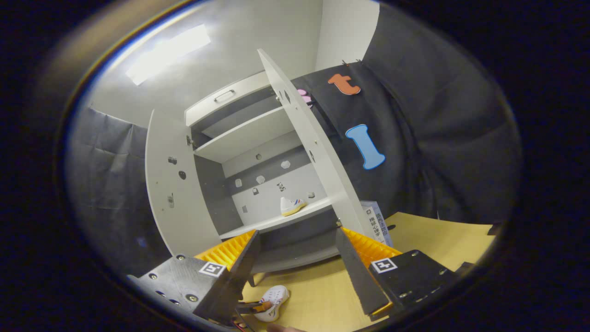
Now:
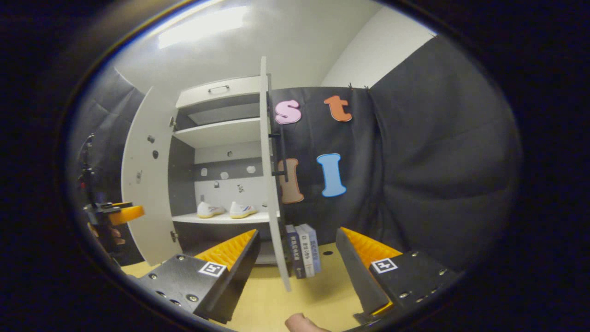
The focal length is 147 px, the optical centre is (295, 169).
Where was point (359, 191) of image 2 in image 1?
[398, 154]
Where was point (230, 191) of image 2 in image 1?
[271, 193]
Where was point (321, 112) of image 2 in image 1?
[329, 92]
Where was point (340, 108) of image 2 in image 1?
[346, 83]
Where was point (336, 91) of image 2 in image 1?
[334, 71]
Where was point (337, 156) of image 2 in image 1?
[363, 126]
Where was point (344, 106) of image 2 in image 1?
[348, 81]
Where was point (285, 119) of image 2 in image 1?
hidden
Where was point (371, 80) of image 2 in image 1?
[359, 52]
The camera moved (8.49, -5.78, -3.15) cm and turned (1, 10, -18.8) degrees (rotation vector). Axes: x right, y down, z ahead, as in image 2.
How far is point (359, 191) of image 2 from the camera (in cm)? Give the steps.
Same point in image 1: (398, 154)
Lens distortion: too large to triangulate
Depth by eye: about 93.4 cm
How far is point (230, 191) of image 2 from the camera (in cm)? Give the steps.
Same point in image 1: (271, 193)
Lens distortion: too large to triangulate
Depth by eye: about 79.1 cm
